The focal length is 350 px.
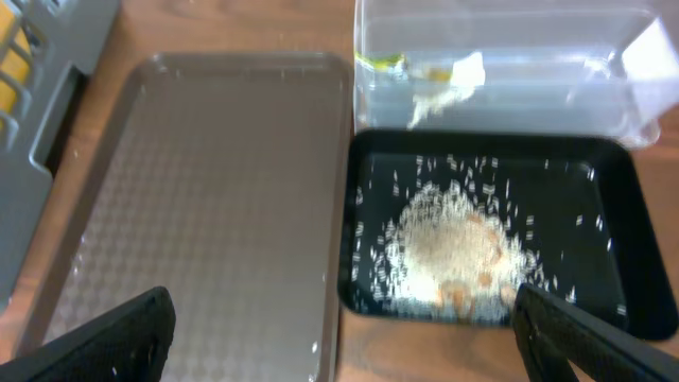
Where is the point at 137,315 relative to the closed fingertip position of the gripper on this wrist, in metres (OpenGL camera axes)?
(-0.047, 0.005, 0.013)

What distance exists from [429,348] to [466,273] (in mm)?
77

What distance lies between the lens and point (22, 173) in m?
0.379

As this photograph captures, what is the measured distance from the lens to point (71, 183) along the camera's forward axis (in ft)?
1.346

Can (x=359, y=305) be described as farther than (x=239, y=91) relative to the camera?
No

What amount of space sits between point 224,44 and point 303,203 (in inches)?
10.83

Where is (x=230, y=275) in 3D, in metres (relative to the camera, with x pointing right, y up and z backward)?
(-0.107, -0.087, -0.348)

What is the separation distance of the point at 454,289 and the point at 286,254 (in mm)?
166

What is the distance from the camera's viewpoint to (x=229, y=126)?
422 millimetres

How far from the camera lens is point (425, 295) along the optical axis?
0.323 m

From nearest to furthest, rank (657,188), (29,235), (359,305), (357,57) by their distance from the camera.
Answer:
(357,57)
(359,305)
(657,188)
(29,235)

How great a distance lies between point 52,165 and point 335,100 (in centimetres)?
36.0

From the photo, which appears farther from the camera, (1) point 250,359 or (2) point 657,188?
(2) point 657,188

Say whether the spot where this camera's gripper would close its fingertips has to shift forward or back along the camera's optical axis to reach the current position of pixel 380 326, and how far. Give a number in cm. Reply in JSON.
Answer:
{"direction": "forward", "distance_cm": 22.5}

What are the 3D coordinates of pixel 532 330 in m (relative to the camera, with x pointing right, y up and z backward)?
(0.049, -0.035, -0.085)

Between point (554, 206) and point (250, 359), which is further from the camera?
point (554, 206)

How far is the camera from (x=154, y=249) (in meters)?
0.365

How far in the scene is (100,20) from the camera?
1.628ft

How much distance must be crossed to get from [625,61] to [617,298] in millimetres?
272

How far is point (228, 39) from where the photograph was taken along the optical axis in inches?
19.17

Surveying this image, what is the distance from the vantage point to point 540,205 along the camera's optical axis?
0.352 m

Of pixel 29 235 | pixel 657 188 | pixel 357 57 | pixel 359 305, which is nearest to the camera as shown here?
pixel 357 57

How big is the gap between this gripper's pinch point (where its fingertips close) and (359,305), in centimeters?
24.6

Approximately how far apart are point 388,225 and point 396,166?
0.070m

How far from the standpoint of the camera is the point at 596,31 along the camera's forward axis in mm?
380

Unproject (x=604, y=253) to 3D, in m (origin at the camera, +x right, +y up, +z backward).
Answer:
(0.259, -0.061, -0.329)

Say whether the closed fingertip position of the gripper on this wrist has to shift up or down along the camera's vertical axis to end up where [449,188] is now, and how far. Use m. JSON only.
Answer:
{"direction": "up", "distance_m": 0.036}
